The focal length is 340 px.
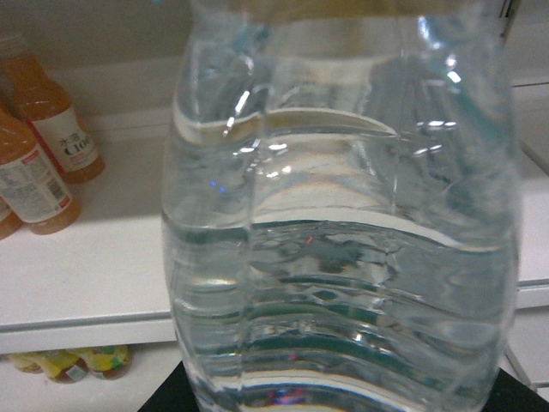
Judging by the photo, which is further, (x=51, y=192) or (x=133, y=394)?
(x=133, y=394)

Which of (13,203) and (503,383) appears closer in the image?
(503,383)

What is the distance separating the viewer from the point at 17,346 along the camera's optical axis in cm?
35.2

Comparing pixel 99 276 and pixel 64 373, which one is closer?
pixel 99 276

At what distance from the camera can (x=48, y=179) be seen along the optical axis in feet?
1.346

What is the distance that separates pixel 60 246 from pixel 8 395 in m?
0.360

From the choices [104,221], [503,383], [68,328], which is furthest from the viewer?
[104,221]

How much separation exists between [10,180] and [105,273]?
141 mm

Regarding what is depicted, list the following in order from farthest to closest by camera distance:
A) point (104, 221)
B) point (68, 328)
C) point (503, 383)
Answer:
1. point (104, 221)
2. point (68, 328)
3. point (503, 383)

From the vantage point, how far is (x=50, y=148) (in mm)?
457

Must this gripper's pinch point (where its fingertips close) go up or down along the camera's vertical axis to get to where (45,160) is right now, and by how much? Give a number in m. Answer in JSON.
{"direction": "up", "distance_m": 0.088}

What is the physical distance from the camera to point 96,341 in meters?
0.350

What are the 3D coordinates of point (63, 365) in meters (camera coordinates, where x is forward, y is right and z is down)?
(0.543, -0.351, 0.245)

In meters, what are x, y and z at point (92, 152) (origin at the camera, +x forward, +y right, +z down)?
(0.513, -0.288, -0.092)

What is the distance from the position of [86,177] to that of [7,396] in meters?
0.406

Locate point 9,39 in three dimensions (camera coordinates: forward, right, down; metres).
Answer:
(0.421, -0.338, -0.215)

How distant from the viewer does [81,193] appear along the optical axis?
0.495 meters

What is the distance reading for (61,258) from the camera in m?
0.407

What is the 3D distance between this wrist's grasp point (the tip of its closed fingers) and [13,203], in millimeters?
423

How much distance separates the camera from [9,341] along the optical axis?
34.7 centimetres

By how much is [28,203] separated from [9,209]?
0.207 feet

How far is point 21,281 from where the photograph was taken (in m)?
0.387

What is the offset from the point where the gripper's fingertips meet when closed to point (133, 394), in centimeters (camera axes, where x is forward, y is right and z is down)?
(46.3, -25.7, 28.0)

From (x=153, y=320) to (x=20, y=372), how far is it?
18.24 inches

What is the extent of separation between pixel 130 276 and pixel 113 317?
0.162 feet

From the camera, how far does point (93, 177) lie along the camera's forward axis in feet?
1.699

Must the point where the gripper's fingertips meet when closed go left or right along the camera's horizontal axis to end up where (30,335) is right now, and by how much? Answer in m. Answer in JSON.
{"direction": "left", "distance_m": 0.265}
